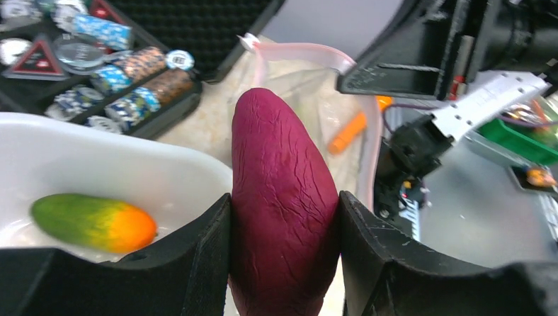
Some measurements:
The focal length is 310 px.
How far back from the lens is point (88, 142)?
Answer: approx. 28.4 cm
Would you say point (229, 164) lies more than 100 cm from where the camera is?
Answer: nope
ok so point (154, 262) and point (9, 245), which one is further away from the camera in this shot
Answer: point (9, 245)
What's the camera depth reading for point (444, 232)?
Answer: approx. 57.0 cm
